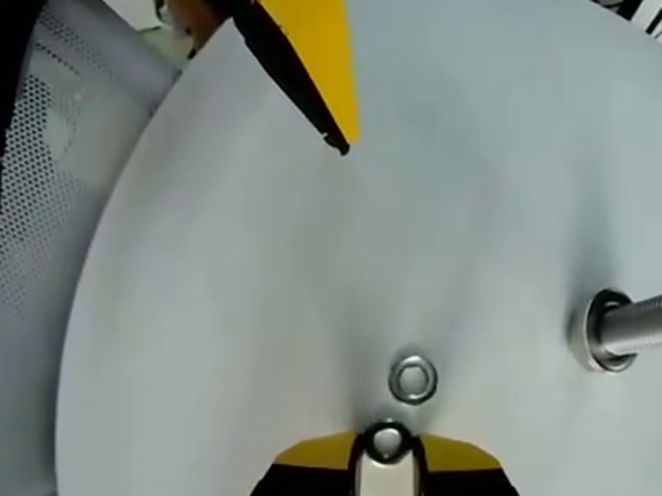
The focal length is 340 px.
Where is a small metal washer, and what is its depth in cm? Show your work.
Location: (412, 362)
Edges: (396, 397), (429, 363)
Apparent span = sqrt((429 - 396)**2 + (397 - 363)**2) = 47 px
Real span ~ 1.8 cm
Distance from the camera = focal length * real span / apparent span = 340 * 1.8 / 47 = 13.0 cm
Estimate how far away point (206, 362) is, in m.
0.13
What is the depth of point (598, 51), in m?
0.18
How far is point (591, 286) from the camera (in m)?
0.14
